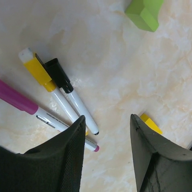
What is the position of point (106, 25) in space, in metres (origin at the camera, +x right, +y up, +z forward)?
(0.010, 0.067, 0.164)

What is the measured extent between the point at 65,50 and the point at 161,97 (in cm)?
14.9

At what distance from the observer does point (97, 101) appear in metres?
0.20

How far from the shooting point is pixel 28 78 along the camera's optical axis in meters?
0.16

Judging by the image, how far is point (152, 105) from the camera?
238mm

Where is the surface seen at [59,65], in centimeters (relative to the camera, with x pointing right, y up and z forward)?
(-3.1, 2.6, 15.2)

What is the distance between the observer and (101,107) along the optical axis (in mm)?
206

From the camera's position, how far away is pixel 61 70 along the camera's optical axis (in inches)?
6.04

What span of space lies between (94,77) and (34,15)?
0.08m

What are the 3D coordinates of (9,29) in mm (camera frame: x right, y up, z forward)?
(-66, 51, 137)

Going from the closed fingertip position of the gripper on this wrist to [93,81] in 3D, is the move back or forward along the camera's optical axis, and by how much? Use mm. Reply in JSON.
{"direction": "forward", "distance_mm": 37}

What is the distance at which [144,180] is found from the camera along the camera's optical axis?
87 millimetres

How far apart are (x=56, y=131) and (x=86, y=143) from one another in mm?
39

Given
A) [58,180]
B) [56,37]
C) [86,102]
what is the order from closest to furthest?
[58,180] < [56,37] < [86,102]

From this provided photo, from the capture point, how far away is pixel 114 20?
164 millimetres

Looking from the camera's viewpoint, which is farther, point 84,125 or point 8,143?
point 8,143

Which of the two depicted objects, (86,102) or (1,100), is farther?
(86,102)

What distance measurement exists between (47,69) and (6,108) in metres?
0.06

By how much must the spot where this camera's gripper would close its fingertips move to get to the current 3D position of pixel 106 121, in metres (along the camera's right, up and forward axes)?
(0.002, -0.012, 0.070)

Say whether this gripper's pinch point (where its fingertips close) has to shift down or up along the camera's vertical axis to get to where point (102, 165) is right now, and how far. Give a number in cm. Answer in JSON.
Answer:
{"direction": "down", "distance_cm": 8.4}

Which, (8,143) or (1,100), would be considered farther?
(8,143)

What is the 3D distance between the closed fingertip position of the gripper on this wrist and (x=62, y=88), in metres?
0.06

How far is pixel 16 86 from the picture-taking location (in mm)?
158

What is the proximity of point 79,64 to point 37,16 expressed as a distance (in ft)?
0.18

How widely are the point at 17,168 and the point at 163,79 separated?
0.22 metres

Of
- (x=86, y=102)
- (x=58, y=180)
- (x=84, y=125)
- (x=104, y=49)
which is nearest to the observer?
(x=58, y=180)

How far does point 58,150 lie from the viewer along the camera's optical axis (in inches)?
2.99
